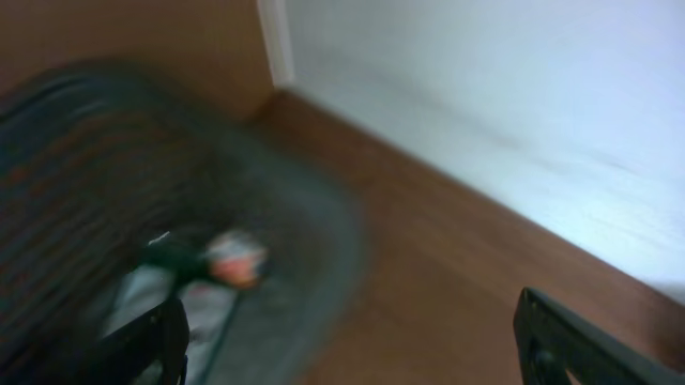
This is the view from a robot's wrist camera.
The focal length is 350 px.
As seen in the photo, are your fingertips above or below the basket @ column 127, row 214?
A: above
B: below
B
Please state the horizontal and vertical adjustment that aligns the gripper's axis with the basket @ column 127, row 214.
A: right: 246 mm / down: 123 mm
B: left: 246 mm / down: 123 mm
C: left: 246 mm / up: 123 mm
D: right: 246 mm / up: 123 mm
B
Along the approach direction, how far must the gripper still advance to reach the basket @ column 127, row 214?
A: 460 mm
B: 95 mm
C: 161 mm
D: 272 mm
D
